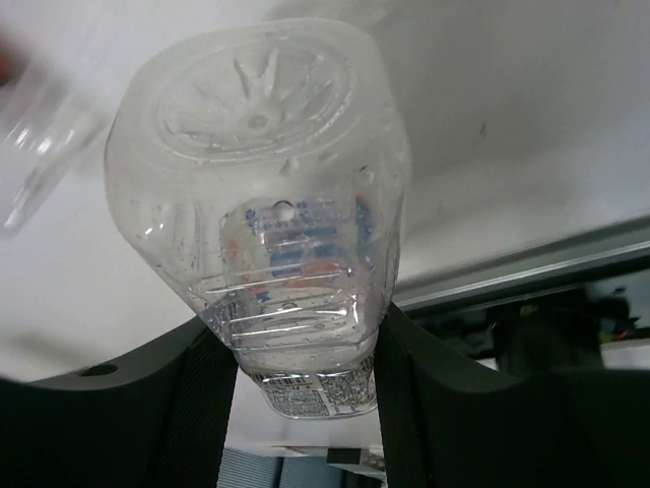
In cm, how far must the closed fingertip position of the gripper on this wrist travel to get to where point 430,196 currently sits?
9.1

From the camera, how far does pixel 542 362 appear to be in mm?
222

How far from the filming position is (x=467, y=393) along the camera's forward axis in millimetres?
45

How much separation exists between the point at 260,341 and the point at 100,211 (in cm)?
21.5

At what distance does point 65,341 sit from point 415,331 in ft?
1.897

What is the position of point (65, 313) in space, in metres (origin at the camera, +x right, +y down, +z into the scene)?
(-0.289, 0.071, 0.438)

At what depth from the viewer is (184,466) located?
80 millimetres

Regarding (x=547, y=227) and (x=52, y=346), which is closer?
(x=547, y=227)

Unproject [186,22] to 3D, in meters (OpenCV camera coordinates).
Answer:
(-0.052, -0.086, 0.149)

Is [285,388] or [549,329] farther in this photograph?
[549,329]

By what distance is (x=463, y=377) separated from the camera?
69 mm

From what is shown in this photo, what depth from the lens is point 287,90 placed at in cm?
12.6

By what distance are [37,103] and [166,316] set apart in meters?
0.244

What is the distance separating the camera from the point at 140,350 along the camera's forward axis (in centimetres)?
8.7

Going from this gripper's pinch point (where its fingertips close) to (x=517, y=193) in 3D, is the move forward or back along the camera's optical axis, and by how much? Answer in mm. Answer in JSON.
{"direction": "forward", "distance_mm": 41}

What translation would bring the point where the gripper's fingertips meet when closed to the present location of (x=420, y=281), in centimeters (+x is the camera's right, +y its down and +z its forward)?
(7.1, 0.4, 11.8)

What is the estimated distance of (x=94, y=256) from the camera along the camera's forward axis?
12.39 inches

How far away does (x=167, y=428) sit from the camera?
0.071 meters

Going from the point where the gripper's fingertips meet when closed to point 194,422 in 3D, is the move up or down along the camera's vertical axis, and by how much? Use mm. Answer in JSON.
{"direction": "down", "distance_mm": 20}

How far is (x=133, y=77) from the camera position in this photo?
169 mm

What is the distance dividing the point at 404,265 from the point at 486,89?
12.8cm

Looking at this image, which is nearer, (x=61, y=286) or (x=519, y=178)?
(x=519, y=178)

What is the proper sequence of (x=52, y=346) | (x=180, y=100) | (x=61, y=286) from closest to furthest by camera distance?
(x=180, y=100) → (x=61, y=286) → (x=52, y=346)

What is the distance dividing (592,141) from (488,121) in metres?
0.044

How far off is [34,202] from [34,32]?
142 mm

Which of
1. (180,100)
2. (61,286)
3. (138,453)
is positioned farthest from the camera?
(61,286)

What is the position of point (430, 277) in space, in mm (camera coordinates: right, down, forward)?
(69, 18, 261)
